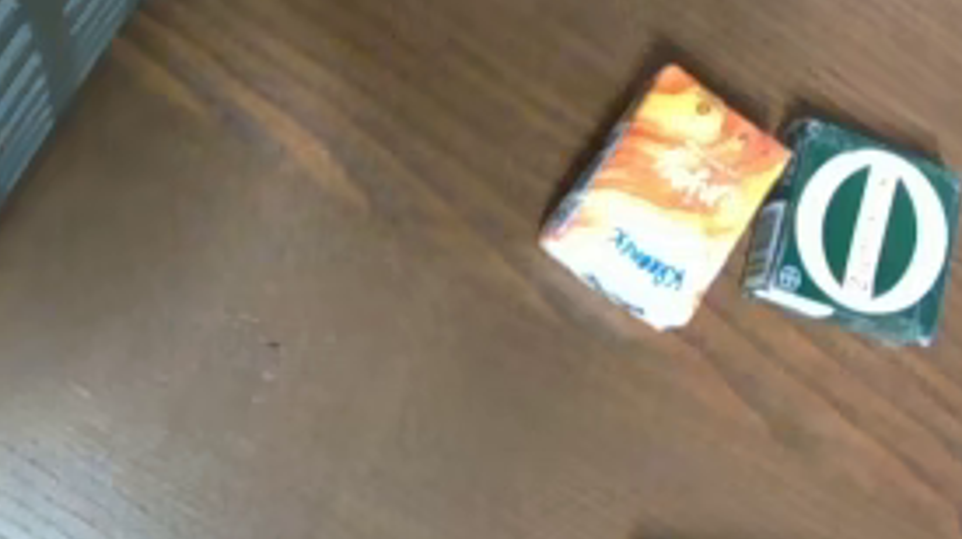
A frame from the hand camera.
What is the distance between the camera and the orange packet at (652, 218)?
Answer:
Roughly 369 millimeters.
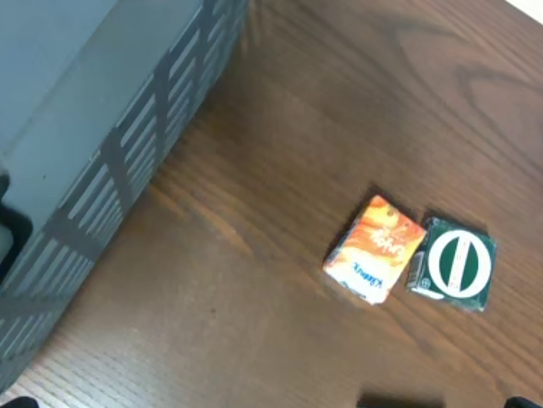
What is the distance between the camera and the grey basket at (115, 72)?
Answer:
Roughly 180 millimeters.
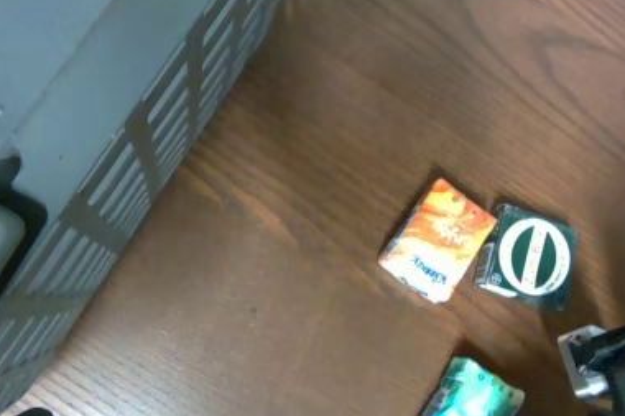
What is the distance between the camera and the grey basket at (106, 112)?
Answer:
Roughly 176 millimeters.
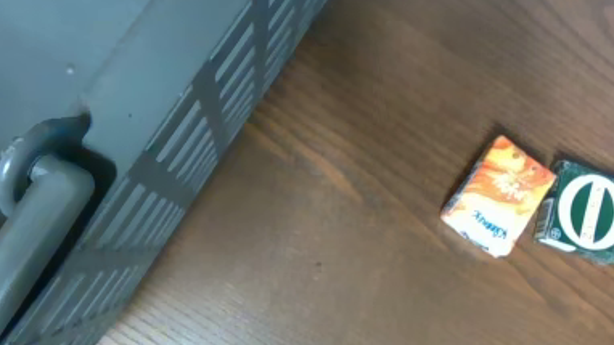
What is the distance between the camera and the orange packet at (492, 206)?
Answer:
Roughly 369 millimeters.
